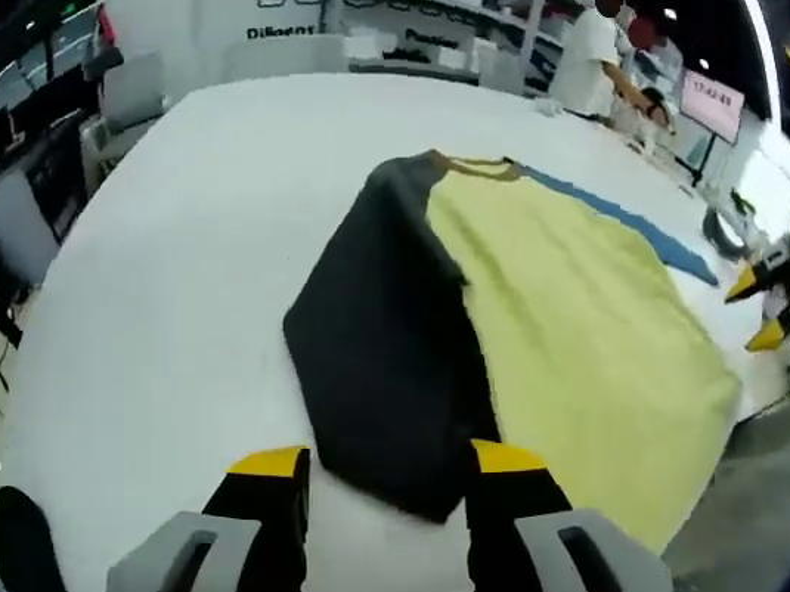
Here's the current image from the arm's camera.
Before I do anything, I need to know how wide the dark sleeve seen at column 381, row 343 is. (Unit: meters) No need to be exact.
The true width of the dark sleeve seen at column 381, row 343 is 0.10 m.
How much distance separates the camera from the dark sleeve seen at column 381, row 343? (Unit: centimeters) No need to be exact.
Measured from the camera, the dark sleeve seen at column 381, row 343 is 17 cm away.
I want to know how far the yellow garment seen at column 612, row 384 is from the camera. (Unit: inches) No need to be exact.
The z-distance from the camera to the yellow garment seen at column 612, row 384 is 7 in.
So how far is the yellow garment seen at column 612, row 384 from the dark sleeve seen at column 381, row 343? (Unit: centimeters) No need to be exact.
Measured point to point, the yellow garment seen at column 612, row 384 and the dark sleeve seen at column 381, row 343 are 16 cm apart.
